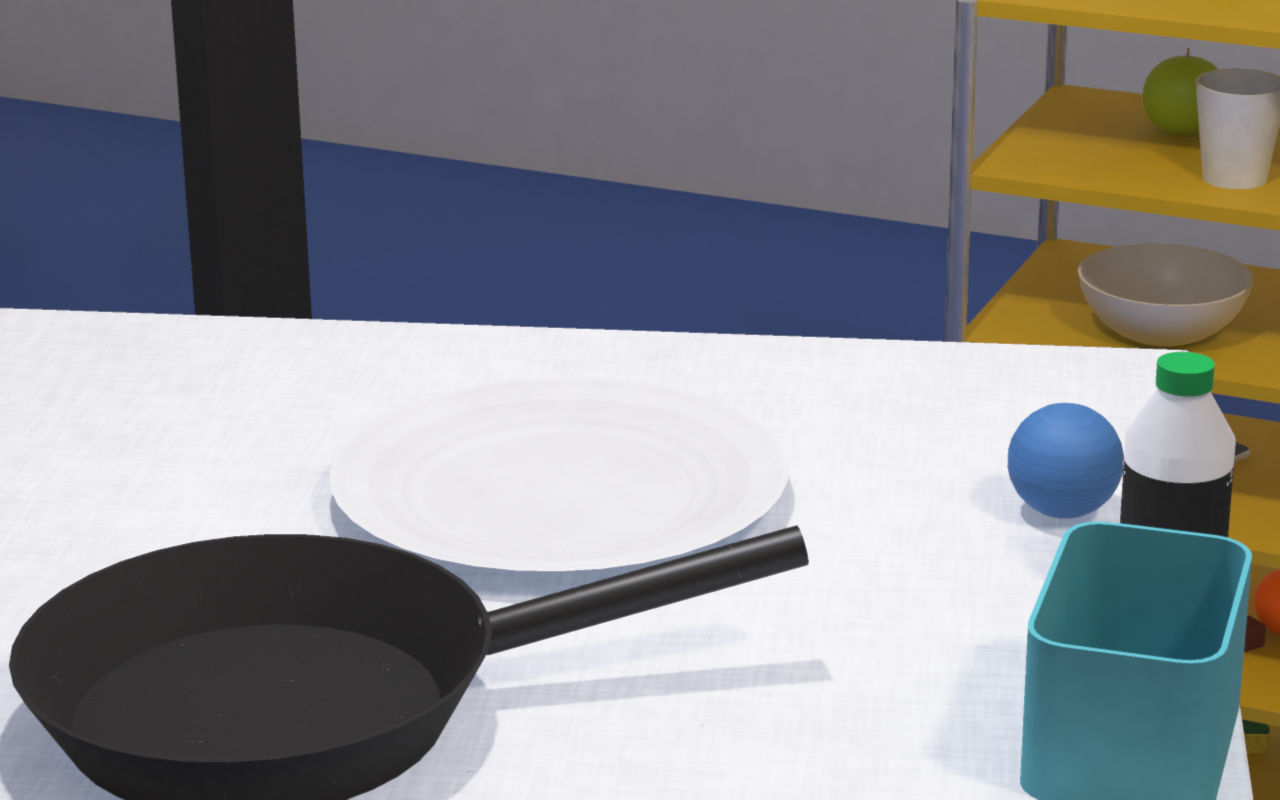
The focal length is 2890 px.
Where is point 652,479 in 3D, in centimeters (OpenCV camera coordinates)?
(0.7, 4.7, 171.4)

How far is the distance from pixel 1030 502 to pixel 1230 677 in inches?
11.18

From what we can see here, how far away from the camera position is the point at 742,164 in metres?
4.823

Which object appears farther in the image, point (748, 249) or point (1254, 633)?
point (748, 249)

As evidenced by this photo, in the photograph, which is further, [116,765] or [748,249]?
[748,249]

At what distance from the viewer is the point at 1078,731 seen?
4.477 ft

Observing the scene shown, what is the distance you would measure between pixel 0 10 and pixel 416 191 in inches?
38.82

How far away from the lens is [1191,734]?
134.9 centimetres

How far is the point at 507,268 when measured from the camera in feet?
14.967

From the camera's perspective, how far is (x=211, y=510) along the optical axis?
1.691 metres

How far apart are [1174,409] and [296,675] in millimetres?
479

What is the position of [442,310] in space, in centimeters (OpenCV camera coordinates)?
(-30.1, -13.6, 440.1)

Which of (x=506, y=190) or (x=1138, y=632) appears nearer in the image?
(x=1138, y=632)

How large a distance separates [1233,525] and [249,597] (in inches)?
60.82

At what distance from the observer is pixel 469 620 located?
58.38 inches

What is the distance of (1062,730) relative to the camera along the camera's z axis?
1367 millimetres

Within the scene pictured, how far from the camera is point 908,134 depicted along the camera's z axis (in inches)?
184.15
